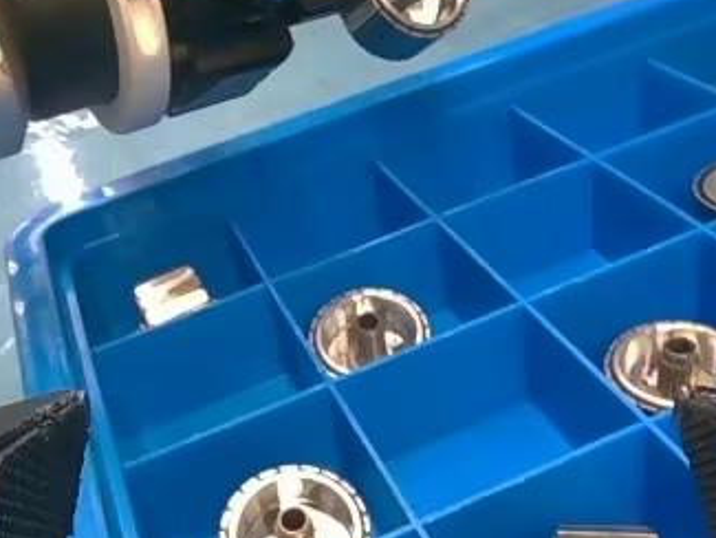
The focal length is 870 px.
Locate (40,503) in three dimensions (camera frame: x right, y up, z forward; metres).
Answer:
(-0.032, -0.024, 0.084)

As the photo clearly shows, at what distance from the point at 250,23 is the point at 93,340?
0.12 metres

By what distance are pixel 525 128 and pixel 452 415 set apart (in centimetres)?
11.5

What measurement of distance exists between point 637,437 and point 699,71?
0.19 metres

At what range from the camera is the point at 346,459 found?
223mm

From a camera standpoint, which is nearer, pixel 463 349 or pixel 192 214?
pixel 463 349

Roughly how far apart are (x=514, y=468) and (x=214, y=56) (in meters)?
0.13

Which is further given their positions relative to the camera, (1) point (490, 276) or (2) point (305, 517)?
(1) point (490, 276)

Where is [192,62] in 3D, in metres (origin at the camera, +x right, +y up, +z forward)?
(-0.041, 0.051, 0.218)

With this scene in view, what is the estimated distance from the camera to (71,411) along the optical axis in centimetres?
9.5

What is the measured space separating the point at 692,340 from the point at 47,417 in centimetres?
18.1

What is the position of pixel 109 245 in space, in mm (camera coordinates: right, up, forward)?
(-81, 7, 280)

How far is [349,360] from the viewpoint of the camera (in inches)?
9.85

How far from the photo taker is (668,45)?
0.33 m

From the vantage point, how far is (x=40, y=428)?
0.282 ft

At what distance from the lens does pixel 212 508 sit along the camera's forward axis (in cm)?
22.2

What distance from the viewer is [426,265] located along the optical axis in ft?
0.90

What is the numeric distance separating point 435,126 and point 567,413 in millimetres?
116

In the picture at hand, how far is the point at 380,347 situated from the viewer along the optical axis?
0.817 feet

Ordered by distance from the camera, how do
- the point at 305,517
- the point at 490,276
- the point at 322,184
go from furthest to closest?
the point at 322,184 > the point at 490,276 > the point at 305,517

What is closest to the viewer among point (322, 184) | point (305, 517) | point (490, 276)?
point (305, 517)

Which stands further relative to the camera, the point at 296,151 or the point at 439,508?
the point at 296,151

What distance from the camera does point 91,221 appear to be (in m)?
0.28
